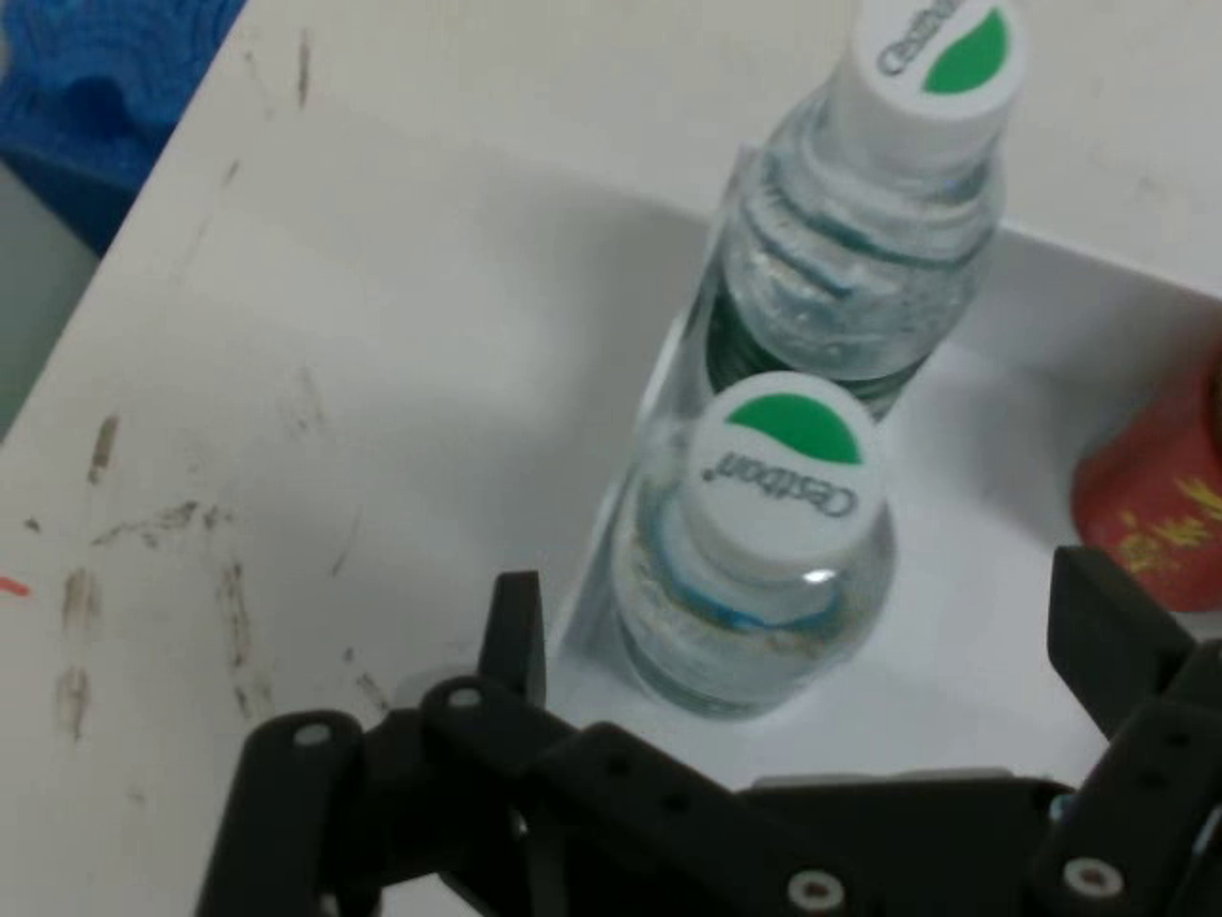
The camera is 0.357 metres above the table.
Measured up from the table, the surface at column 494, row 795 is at 0.226 metres.
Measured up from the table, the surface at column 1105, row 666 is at 0.189 metres.
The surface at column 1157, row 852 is 0.255 metres above the table.
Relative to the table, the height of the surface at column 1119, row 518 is 0.037 metres.
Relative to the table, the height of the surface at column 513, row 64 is 0.000 metres.
